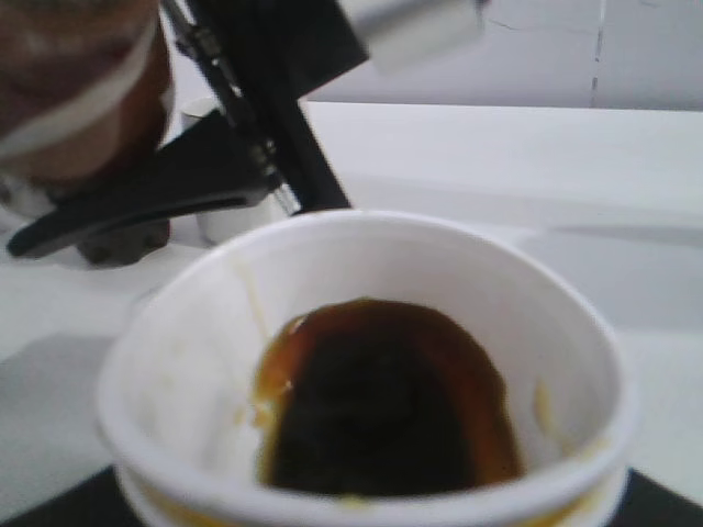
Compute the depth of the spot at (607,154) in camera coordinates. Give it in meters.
0.464
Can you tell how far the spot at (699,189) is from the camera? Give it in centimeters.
39.8
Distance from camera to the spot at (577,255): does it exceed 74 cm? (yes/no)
no
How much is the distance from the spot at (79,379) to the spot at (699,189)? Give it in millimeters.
420
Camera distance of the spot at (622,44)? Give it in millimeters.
558
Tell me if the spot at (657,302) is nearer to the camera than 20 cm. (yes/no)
no
